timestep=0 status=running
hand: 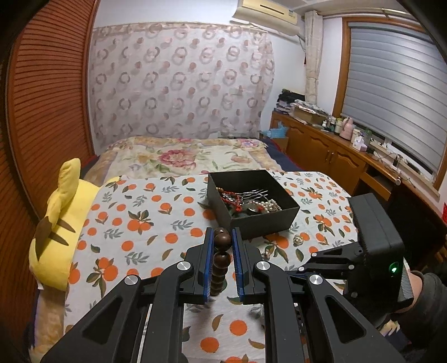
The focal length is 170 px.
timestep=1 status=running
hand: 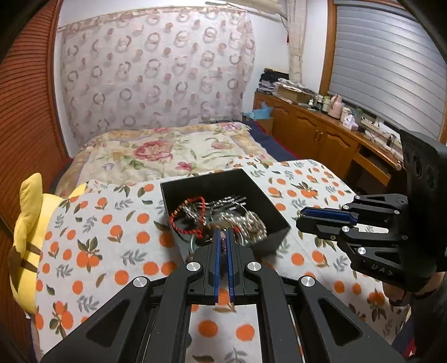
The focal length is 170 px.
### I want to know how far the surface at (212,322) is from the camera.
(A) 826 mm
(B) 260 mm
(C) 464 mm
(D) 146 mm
D

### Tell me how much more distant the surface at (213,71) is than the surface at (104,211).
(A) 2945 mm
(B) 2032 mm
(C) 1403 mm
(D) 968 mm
C

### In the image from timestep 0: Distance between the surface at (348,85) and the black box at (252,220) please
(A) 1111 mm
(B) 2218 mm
B

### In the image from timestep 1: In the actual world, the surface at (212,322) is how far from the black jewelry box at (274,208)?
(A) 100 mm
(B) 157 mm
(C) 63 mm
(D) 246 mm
B

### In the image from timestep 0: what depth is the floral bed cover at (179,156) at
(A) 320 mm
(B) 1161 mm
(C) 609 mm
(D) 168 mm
B

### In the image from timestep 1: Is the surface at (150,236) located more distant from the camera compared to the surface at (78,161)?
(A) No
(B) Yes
A

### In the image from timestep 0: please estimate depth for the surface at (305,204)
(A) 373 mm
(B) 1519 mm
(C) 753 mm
A

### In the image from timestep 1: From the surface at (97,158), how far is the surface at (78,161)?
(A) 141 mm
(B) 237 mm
A

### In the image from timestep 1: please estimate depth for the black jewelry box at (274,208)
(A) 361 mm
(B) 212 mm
B

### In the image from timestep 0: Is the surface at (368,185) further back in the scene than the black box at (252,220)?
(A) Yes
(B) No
A

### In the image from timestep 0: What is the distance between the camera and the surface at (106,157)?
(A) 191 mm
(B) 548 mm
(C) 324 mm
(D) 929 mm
D

